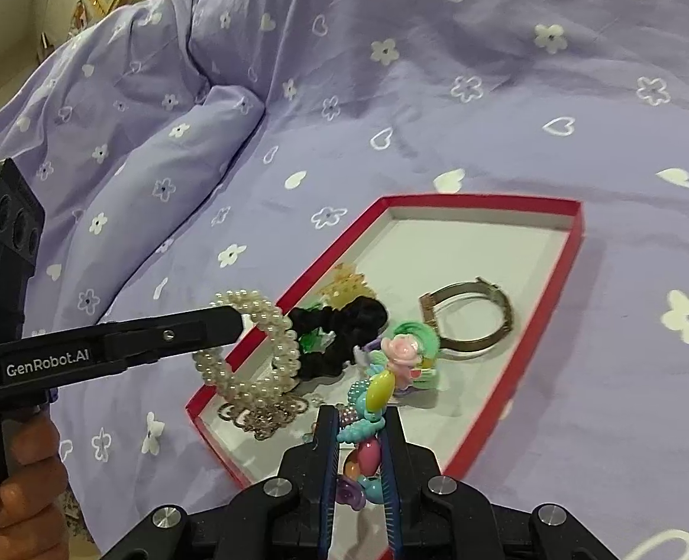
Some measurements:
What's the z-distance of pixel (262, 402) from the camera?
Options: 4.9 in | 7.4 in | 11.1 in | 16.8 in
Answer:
7.4 in
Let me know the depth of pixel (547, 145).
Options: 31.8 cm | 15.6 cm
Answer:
31.8 cm
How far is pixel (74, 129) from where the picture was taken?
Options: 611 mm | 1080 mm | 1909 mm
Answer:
611 mm
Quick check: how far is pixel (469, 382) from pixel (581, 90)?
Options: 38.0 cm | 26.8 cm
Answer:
38.0 cm
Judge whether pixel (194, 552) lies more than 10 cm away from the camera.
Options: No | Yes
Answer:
No
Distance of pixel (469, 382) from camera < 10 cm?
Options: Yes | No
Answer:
No
